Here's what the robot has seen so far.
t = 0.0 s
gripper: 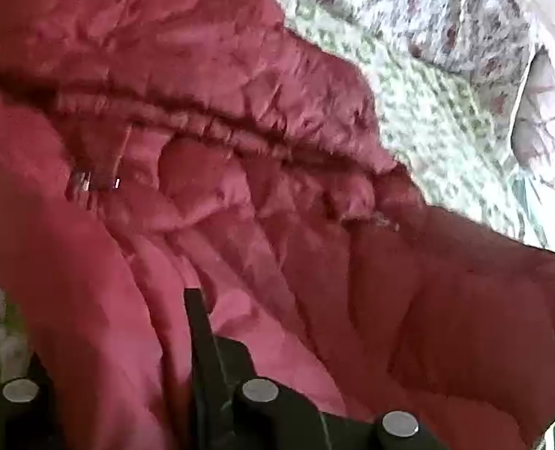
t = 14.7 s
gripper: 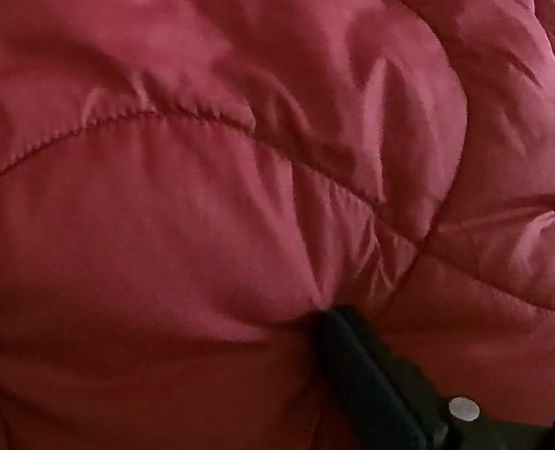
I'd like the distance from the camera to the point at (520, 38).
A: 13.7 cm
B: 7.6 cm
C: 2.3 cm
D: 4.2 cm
A
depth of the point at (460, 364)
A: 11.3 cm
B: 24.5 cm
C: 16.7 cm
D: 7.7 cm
A
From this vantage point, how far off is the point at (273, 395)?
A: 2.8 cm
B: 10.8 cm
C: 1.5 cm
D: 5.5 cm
B
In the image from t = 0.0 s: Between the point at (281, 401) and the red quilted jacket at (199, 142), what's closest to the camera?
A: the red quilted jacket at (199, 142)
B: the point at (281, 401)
B
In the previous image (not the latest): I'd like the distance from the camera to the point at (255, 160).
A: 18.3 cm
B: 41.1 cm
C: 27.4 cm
B
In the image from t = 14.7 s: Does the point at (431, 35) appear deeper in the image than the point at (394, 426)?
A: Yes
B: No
A
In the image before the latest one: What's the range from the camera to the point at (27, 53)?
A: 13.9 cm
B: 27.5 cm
B
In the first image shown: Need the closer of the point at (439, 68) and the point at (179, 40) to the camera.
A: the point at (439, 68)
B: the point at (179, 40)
B
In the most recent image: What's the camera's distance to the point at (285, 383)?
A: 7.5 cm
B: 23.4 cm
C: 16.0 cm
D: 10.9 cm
D
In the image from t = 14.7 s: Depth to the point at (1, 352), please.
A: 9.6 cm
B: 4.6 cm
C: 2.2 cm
A
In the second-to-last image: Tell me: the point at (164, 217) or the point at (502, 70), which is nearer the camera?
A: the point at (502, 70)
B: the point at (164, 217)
B
